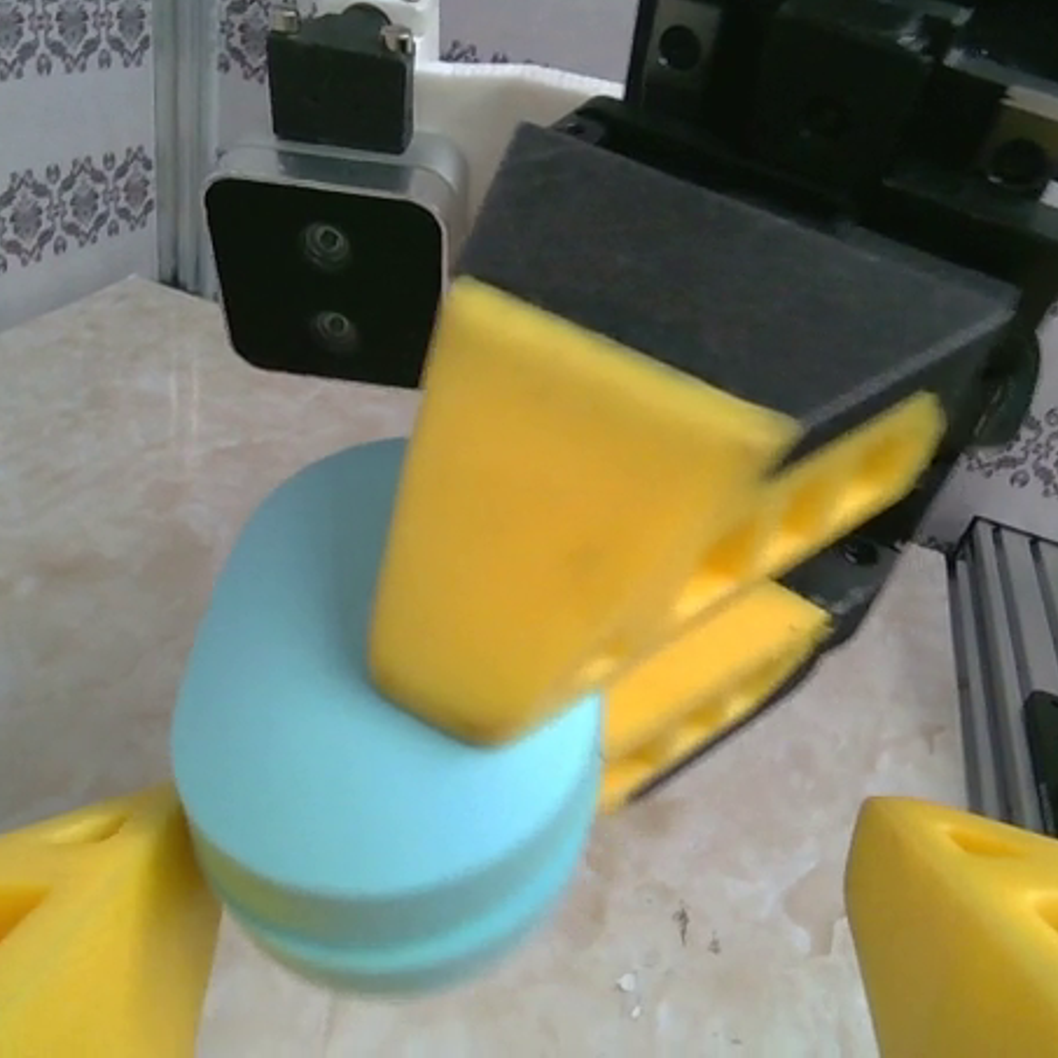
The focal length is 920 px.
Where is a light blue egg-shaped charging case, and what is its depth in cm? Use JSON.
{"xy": [386, 853], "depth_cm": 7.8}
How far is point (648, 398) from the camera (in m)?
0.075
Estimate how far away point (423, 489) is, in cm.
8.2
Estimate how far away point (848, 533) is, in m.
0.145
